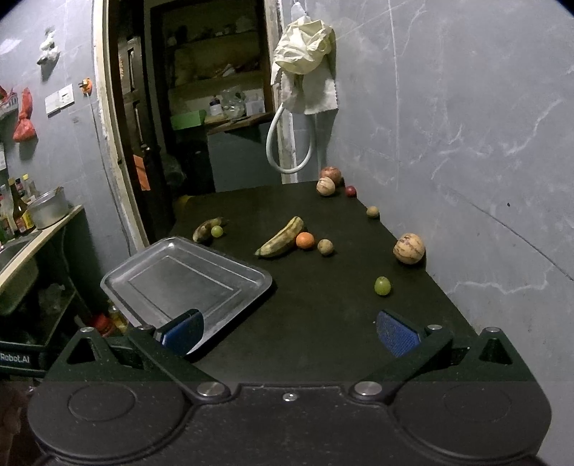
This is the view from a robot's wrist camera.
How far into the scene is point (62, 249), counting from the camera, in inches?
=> Approx. 35.6 inches
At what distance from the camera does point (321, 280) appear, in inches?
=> Approx. 16.4 inches
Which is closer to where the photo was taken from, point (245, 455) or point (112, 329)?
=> Point (245, 455)
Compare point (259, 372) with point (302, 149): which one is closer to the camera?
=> Point (259, 372)
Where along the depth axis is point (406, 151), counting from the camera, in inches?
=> Approx. 16.5 inches
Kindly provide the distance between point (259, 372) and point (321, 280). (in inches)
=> Approx. 7.3 inches
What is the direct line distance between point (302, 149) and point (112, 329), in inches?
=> Approx. 49.2 inches
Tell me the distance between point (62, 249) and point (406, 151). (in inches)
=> Approx. 53.4 inches
